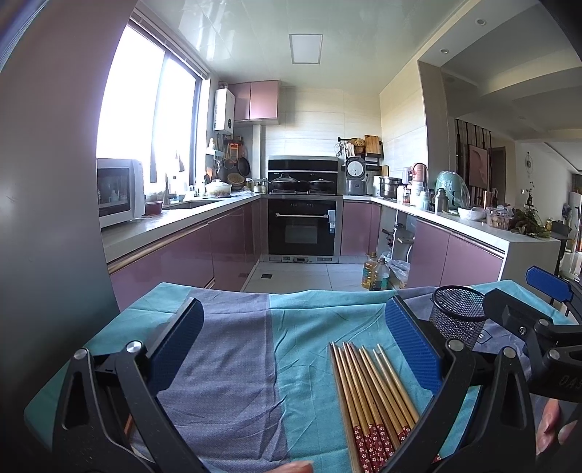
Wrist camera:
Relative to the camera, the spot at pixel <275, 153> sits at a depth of 2.910 m.
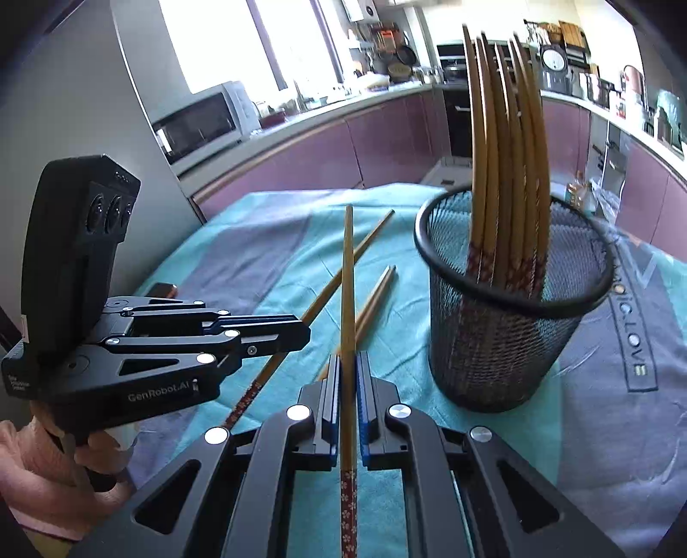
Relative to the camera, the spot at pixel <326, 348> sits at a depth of 0.194 m.
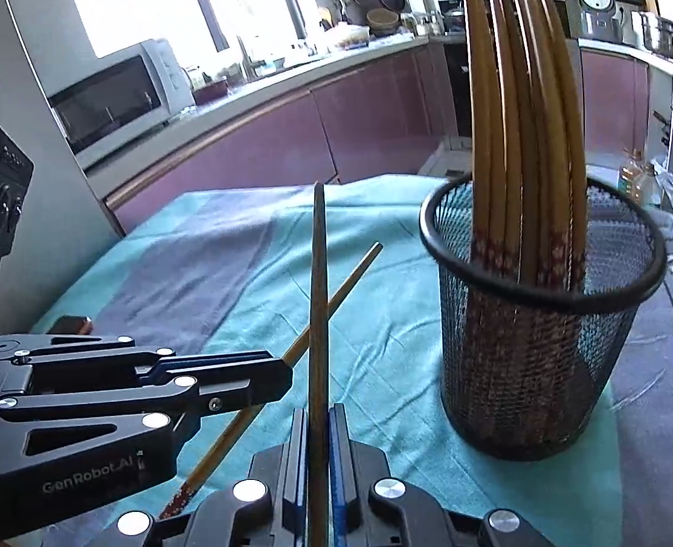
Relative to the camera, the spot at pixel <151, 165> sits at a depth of 0.659 m.
